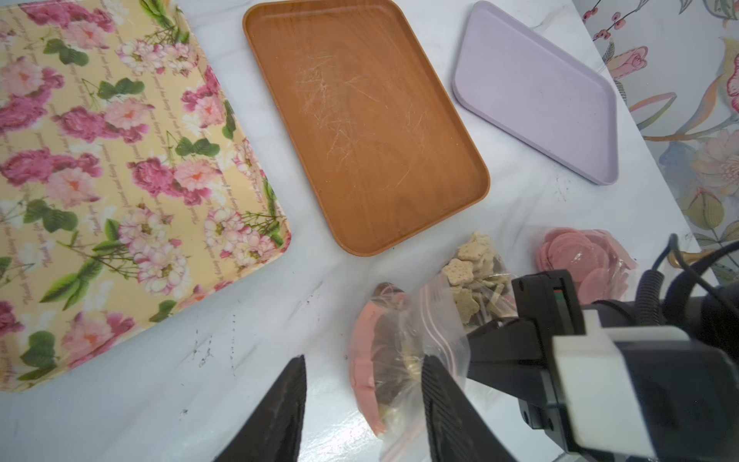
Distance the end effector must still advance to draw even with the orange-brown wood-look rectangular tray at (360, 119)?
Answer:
26.7 cm ahead.
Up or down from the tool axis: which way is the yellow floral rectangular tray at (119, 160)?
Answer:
Move up.
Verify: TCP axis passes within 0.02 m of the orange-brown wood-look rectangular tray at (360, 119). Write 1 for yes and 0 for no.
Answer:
0
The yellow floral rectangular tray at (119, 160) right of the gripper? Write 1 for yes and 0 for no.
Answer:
0
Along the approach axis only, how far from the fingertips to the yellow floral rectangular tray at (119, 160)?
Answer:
It's 16.3 cm.
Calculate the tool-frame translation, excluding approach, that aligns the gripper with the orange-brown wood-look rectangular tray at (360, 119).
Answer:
You'd move 0.7 cm left and 5.3 cm up.
